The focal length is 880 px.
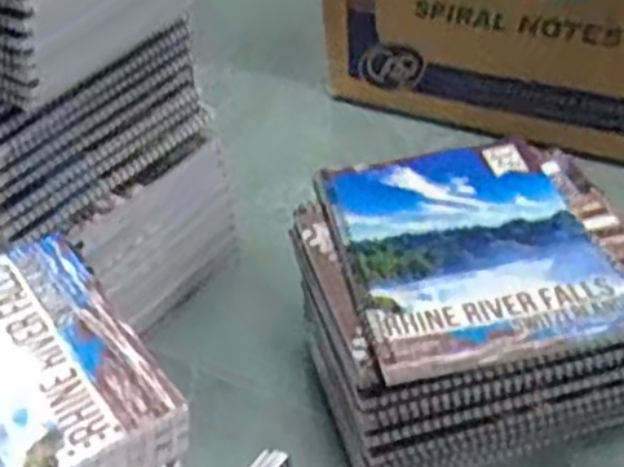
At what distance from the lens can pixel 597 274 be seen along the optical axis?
1.681 ft

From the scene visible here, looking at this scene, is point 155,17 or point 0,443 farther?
point 155,17

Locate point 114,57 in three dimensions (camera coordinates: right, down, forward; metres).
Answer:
(-0.138, -0.123, 0.609)

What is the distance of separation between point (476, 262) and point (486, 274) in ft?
0.043

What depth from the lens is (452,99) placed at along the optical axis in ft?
2.903

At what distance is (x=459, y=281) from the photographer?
0.520 meters

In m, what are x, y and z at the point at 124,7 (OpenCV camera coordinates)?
(-0.128, -0.155, 0.597)

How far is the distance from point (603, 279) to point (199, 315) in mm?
318

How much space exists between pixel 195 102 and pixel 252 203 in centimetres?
17.0

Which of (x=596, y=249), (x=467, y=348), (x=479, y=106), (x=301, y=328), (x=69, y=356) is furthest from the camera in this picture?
(x=479, y=106)

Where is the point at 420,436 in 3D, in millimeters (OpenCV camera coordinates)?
(64, 120, 521)

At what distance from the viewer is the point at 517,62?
80.8cm

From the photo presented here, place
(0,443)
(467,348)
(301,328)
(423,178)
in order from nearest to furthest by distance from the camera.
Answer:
(0,443) < (467,348) < (423,178) < (301,328)

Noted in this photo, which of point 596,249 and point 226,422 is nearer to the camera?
point 596,249

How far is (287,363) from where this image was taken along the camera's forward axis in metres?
0.647

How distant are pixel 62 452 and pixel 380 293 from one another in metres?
0.232

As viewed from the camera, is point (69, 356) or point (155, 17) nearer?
point (69, 356)

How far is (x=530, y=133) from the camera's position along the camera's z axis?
2.782 ft

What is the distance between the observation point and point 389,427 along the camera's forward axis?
1.669 feet

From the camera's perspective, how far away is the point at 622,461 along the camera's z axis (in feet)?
1.869

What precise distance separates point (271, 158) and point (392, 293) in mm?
434

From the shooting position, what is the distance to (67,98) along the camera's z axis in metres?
0.588

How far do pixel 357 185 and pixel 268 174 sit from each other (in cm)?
29.5
